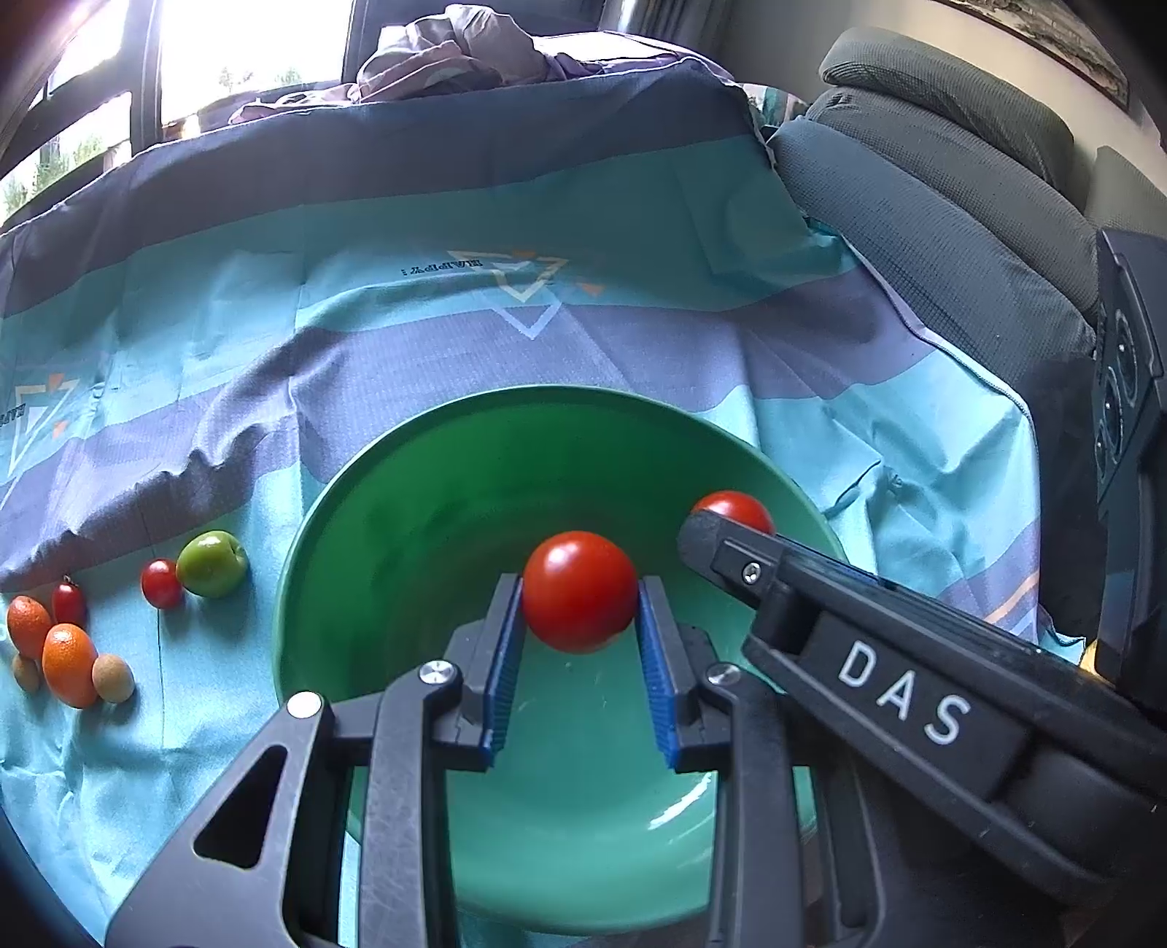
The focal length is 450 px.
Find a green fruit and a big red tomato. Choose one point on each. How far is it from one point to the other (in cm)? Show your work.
Green fruit: pixel (212, 564), depth ≈ 15.8 cm
Big red tomato: pixel (577, 577), depth ≈ 10.4 cm
Gap in the image plane ≈ 18.0 cm
Depth gap = 15.8 − 10.4 = 5.4 cm
Straight-line distance = √(gap in the image plane² + depth gap²) = √(18.0² + 5.4²) = 18.8 cm
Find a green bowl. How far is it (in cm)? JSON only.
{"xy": [581, 834], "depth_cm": 13.3}
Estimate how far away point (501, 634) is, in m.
0.09
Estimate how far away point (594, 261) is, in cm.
48.8
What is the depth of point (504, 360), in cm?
32.9
